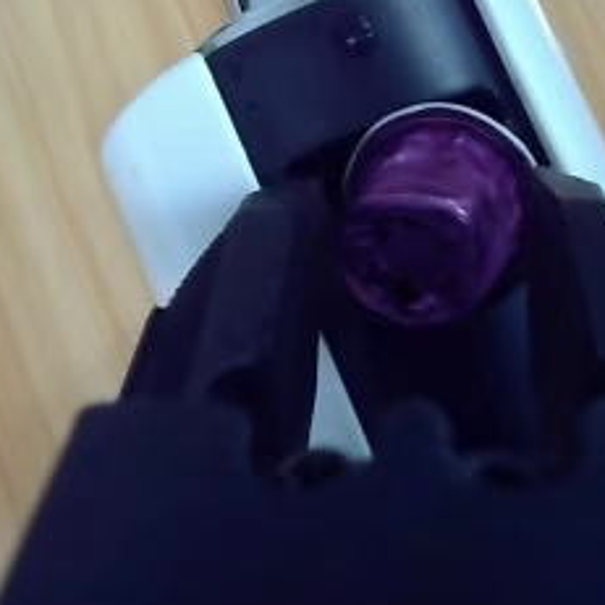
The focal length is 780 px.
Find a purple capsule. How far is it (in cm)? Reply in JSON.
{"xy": [430, 223], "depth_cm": 11.0}
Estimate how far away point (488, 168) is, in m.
0.116
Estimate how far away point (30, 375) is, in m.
0.316
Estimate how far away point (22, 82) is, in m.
0.334
